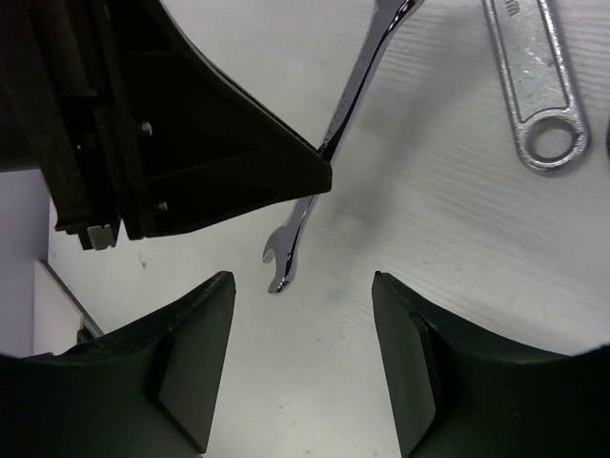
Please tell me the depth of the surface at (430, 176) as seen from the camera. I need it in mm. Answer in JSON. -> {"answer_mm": 195}
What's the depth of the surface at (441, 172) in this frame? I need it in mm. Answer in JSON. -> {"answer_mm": 191}
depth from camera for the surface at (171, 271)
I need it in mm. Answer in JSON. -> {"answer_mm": 362}
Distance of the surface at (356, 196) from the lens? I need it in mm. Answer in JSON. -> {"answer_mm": 224}
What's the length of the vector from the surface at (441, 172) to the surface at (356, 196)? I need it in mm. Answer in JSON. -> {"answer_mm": 52}
